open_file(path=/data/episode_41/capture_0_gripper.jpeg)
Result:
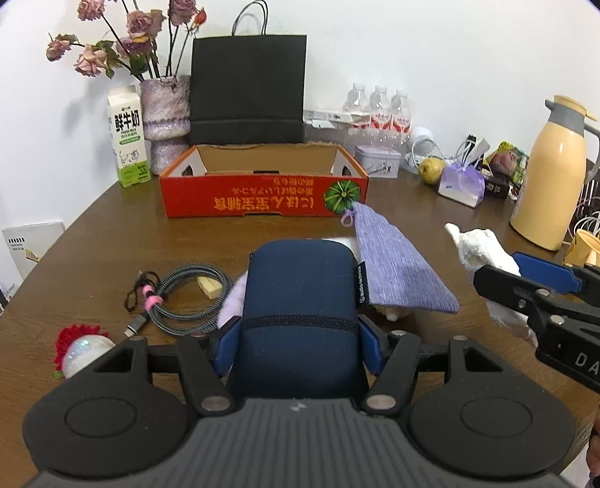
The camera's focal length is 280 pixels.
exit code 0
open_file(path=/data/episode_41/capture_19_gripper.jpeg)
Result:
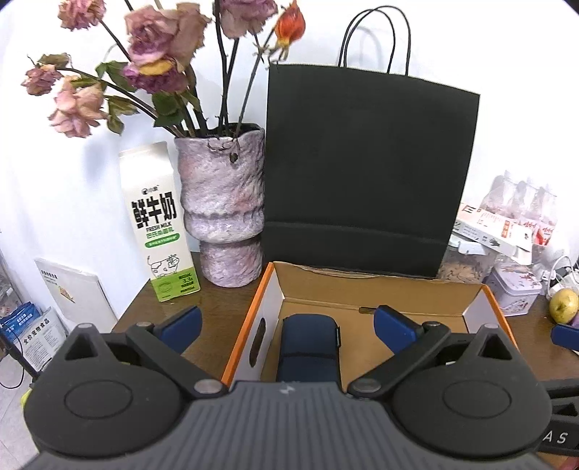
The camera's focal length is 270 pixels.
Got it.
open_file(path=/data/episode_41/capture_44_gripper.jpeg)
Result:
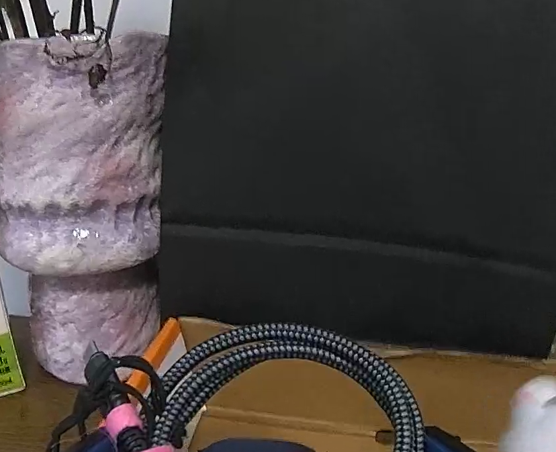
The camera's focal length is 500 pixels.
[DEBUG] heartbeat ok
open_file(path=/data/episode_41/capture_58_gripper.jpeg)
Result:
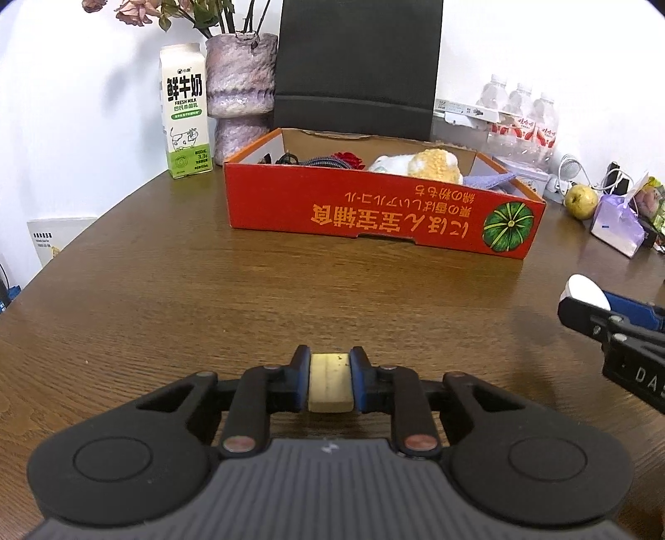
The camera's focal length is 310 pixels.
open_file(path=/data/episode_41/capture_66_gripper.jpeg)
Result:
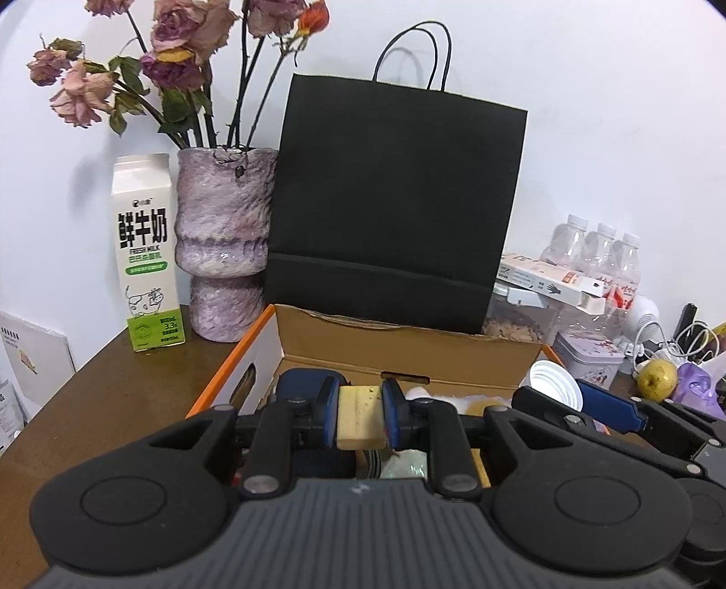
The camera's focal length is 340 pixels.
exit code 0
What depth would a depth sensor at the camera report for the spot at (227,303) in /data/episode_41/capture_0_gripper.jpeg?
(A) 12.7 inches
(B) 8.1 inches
(B) 8.1 inches

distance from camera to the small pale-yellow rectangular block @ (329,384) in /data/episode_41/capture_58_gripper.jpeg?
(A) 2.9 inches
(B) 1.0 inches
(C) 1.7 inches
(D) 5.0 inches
(D) 5.0 inches

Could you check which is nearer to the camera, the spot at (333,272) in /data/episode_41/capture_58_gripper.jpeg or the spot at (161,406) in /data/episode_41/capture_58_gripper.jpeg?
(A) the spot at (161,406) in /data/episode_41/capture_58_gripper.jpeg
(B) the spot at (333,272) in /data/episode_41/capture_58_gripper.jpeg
(A) the spot at (161,406) in /data/episode_41/capture_58_gripper.jpeg

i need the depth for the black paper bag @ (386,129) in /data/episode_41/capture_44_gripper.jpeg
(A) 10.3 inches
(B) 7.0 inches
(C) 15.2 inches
(A) 10.3 inches

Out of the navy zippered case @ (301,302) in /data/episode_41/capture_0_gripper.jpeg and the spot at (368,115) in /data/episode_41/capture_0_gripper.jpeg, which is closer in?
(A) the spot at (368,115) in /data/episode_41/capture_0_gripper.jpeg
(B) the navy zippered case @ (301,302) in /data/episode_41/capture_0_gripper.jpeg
(B) the navy zippered case @ (301,302) in /data/episode_41/capture_0_gripper.jpeg

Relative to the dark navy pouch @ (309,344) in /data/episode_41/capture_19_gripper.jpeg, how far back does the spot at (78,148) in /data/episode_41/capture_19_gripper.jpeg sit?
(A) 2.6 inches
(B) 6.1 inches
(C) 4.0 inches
(B) 6.1 inches

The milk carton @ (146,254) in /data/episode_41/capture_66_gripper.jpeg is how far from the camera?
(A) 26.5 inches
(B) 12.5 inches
(B) 12.5 inches

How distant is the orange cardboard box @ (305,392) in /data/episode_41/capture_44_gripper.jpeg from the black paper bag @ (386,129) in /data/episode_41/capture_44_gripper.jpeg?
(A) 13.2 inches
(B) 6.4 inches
(B) 6.4 inches

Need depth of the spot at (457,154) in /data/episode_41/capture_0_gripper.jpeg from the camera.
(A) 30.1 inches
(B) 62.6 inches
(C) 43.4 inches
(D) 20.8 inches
(A) 30.1 inches

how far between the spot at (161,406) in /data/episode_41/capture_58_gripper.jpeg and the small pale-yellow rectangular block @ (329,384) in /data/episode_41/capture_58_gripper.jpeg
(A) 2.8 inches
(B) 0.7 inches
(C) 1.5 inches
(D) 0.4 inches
(A) 2.8 inches

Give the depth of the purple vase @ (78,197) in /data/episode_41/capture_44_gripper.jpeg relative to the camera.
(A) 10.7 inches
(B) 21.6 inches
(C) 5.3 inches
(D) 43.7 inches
(A) 10.7 inches

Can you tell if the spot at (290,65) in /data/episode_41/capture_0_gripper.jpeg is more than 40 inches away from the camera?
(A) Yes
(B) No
(B) No

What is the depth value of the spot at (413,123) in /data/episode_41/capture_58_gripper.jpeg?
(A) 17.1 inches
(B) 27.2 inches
(A) 17.1 inches

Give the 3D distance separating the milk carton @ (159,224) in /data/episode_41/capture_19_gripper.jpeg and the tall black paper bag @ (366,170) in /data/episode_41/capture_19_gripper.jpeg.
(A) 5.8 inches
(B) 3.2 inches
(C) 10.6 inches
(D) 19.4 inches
(C) 10.6 inches

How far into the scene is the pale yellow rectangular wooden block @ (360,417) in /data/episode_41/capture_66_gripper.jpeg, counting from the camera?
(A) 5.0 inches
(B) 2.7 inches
(A) 5.0 inches

